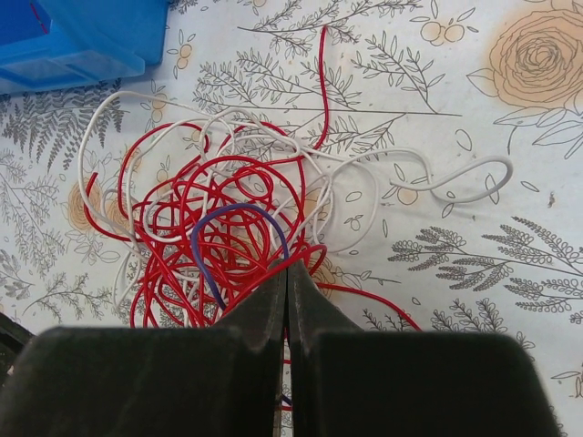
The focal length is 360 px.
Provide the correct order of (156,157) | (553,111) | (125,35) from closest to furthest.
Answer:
(553,111) → (125,35) → (156,157)

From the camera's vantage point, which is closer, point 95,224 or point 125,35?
point 125,35

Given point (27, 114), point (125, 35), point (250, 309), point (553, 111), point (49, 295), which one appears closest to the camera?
point (250, 309)

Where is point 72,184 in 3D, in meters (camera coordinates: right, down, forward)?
(-0.169, -0.029, 0.273)

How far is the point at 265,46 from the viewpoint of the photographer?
0.204 metres

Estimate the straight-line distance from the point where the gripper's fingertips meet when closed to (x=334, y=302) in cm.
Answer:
4.2

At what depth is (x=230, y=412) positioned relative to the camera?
3.5 cm

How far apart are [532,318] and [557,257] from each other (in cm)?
2.6

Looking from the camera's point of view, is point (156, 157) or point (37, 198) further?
point (37, 198)

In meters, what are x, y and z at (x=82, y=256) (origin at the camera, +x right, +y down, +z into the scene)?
(-0.155, 0.025, 0.263)

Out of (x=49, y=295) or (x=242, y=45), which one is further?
(x=49, y=295)

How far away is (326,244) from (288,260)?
4.4cm

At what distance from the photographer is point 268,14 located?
8.04 inches

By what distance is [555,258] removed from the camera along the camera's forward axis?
14.0cm

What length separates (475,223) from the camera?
6.01 inches

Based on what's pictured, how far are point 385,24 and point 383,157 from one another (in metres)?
0.067

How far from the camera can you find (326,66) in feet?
0.613

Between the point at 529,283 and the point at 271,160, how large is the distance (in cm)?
13.4

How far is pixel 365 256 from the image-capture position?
17.2 cm

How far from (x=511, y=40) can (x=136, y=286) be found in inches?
9.72

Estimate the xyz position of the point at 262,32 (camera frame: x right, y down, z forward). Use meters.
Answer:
(-0.017, -0.110, 0.205)

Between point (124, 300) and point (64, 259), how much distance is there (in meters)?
0.073

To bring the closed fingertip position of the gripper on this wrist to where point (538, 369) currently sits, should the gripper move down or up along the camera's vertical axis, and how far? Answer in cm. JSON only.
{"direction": "down", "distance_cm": 3.9}

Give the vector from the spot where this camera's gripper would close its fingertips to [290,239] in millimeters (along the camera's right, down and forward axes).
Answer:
(1, -10, 36)

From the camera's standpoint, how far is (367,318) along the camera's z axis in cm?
17.0

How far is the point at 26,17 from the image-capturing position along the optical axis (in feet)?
0.900

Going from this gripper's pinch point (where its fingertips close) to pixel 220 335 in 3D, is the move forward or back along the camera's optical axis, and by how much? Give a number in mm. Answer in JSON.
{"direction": "back", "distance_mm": 114}
